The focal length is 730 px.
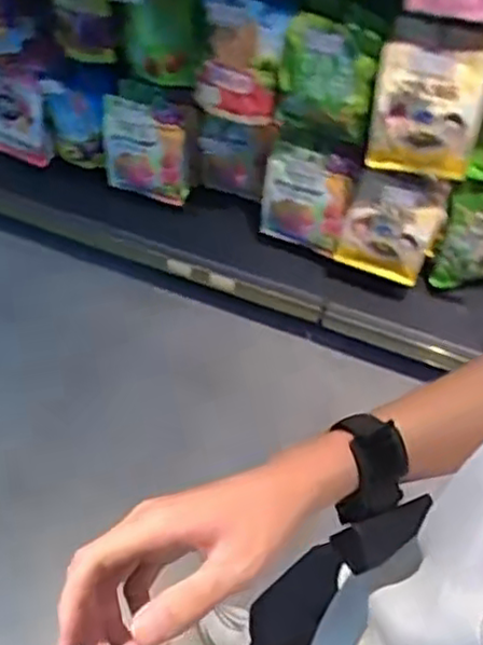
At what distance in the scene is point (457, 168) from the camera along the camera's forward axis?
4.613ft

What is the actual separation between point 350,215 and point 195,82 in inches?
17.60

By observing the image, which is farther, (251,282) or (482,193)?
(251,282)

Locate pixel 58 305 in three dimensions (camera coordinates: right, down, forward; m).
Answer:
(-0.502, -0.046, 1.997)

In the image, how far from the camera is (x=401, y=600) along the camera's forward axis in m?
0.43

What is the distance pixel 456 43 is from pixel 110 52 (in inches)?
28.20

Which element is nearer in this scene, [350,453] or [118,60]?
[350,453]

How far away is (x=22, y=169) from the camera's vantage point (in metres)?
1.97

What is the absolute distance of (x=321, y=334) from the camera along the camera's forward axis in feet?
5.92

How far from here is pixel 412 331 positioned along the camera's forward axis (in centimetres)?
180.6

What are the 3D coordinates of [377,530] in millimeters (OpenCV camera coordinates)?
(88, 134, 477)

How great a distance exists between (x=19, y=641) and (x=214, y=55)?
1.59m

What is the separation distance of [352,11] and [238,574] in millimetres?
1190

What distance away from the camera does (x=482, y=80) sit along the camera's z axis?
1.25m

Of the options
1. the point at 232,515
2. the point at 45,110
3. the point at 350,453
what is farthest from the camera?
the point at 45,110

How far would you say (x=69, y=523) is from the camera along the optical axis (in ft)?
6.45

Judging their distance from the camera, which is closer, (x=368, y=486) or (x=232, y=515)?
(x=232, y=515)

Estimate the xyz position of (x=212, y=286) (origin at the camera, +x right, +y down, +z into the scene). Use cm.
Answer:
(-7.3, -9.2, 184.8)

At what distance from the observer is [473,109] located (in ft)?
4.28

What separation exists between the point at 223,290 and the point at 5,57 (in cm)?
75.3

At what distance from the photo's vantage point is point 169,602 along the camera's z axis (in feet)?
1.22

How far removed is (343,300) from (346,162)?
0.36 metres

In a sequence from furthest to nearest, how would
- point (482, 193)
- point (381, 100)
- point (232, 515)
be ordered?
point (482, 193) > point (381, 100) > point (232, 515)
